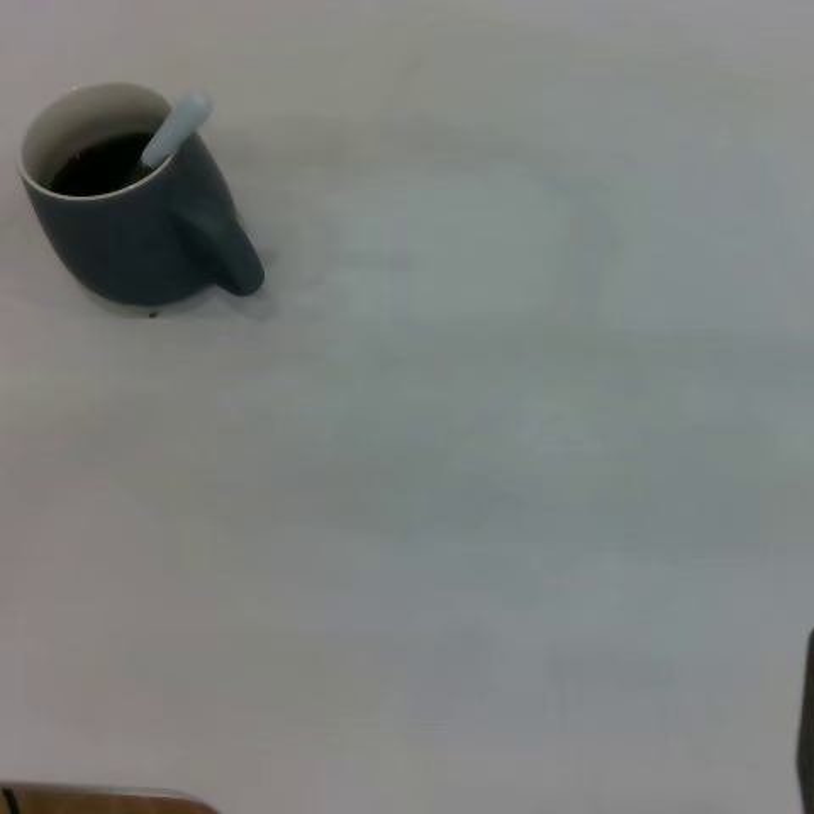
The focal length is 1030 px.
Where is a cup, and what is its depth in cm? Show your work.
Pixel: (128, 239)
Edge pixels: (52, 247), (216, 165)
Size in pixels = √((216 - 52)² + (247 - 165)²) = 183 px
True size ≈ 9.1 cm
Depth = focal length × true size / size in pixels = 1030 × 9.1 / 183 = 51.2 cm
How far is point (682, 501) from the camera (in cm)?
51.7
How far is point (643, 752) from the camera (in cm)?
45.7
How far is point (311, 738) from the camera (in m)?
0.456
